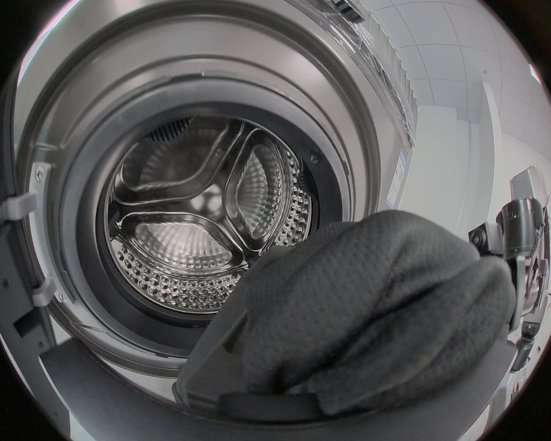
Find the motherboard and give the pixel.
The camera can't see the motherboard from here.
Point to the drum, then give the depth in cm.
[195, 230], 40.0 cm
